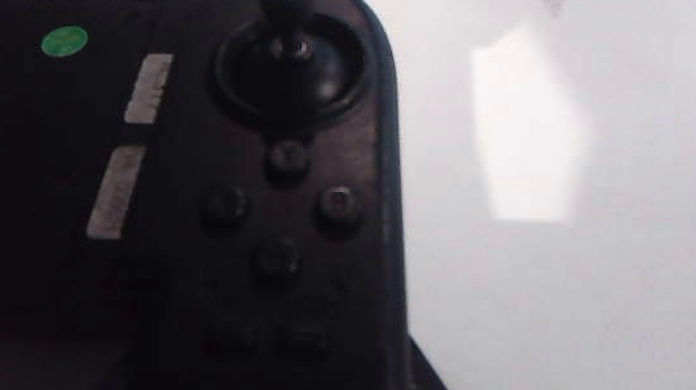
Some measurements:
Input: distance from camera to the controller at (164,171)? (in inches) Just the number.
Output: 3.7
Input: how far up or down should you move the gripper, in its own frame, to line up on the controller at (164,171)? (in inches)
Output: up: 1.0
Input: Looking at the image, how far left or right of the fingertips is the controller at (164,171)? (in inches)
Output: left: 0.7
